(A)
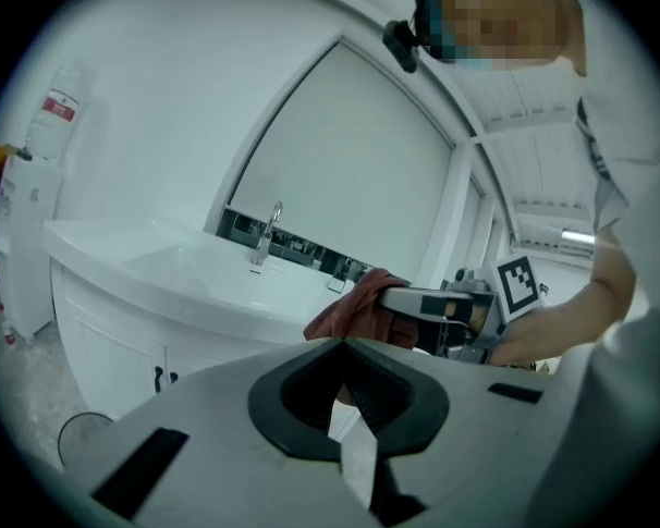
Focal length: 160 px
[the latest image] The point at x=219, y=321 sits 0.230 meters from the camera.
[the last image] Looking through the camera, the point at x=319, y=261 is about 1.126 meters away.
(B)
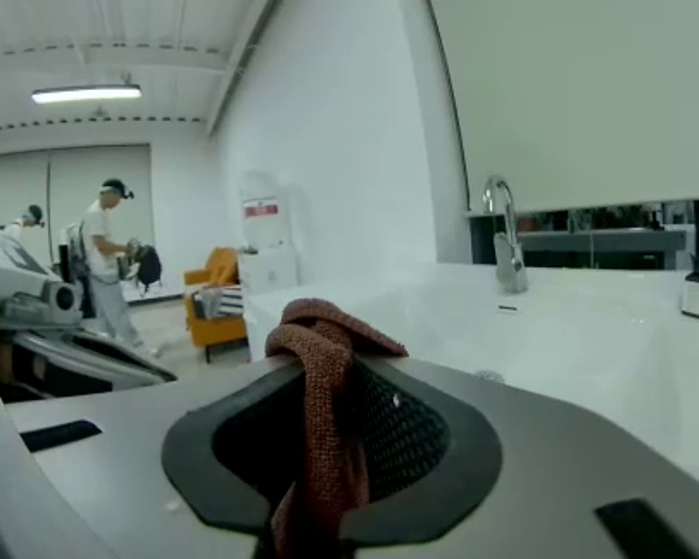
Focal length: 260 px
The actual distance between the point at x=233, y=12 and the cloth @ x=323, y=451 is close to 2.684 meters.
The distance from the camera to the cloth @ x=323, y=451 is 0.096 meters.
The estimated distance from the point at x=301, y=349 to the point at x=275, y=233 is 1.449 meters.
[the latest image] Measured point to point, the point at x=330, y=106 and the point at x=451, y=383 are 1.278 meters apart.
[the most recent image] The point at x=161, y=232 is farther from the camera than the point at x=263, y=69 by 1.732 meters.
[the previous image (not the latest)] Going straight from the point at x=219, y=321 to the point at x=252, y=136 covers 0.825 meters.
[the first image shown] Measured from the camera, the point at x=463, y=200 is 1.302 meters away.
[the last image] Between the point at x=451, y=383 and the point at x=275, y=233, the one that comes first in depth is the point at x=451, y=383.
